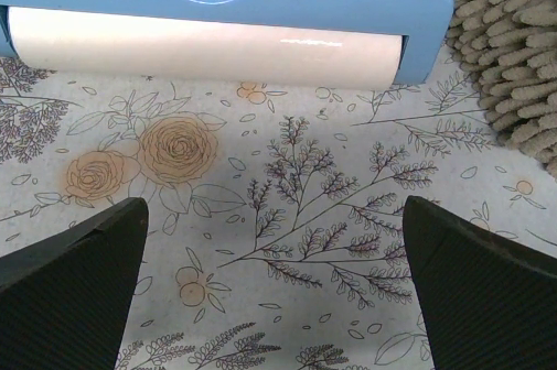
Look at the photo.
Dragging the paper @ (53, 40) to the left in the image: toward the centre or away from the centre? Answer: Away from the centre.
If I pad the canvas so the paper @ (53, 40) ends up centred, which side needs the extra padding, left or right? Answer: Left.
